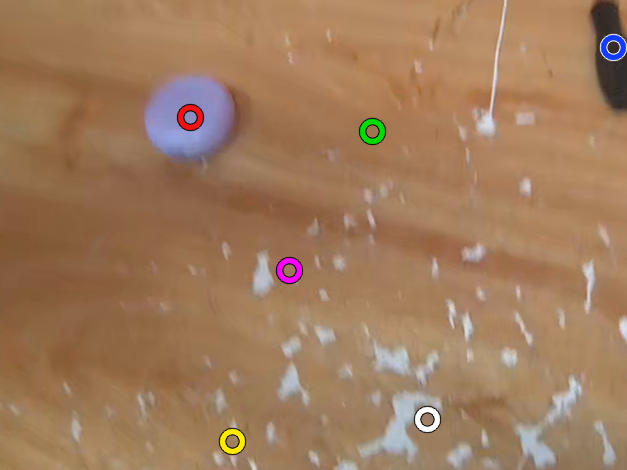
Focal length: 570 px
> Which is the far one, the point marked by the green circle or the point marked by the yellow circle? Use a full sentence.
Given the point marked by the green circle and the point marked by the yellow circle, the farther one from the lens is the point marked by the green circle.
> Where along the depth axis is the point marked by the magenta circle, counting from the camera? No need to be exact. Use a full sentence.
Looking through the camera, the point marked by the magenta circle is about 28 centimetres away.
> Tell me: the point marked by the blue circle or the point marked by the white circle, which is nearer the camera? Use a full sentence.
Between the point marked by the blue circle and the point marked by the white circle, the one more in the foreground is the point marked by the white circle.
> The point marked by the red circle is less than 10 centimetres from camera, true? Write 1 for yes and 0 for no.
0
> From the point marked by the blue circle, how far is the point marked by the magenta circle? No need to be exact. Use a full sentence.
The distance from the point marked by the blue circle to the point marked by the magenta circle is 21 centimetres.
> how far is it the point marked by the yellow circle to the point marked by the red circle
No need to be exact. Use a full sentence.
Measured point to point, the point marked by the yellow circle and the point marked by the red circle are 16 centimetres apart.
